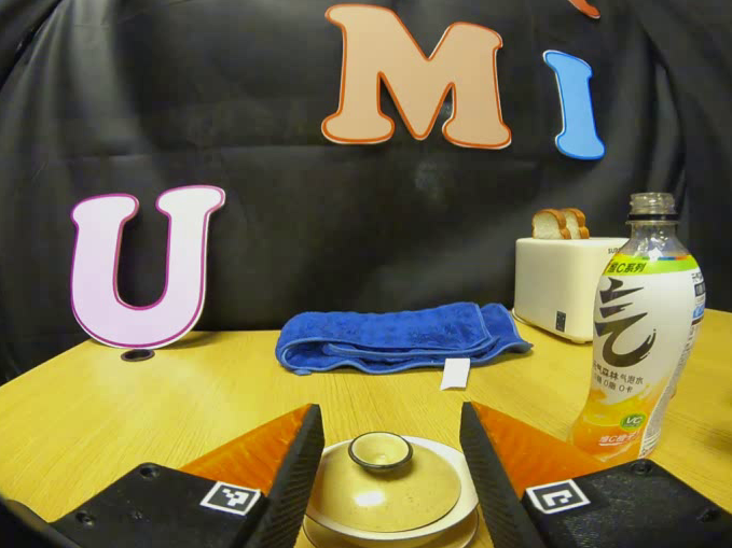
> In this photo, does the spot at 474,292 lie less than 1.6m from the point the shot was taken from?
Yep
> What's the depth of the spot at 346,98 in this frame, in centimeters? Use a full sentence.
Looking through the camera, the spot at 346,98 is about 51cm away.
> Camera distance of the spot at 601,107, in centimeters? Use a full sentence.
From where the picture was taken, the spot at 601,107 is about 64cm away.
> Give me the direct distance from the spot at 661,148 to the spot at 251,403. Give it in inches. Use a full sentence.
The estimated distance from the spot at 251,403 to the spot at 661,148 is 44in.
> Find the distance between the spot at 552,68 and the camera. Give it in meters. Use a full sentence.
The spot at 552,68 lies at roughly 0.60m from the camera.
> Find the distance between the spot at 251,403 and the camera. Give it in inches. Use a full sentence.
The spot at 251,403 has a depth from the camera of 13in.
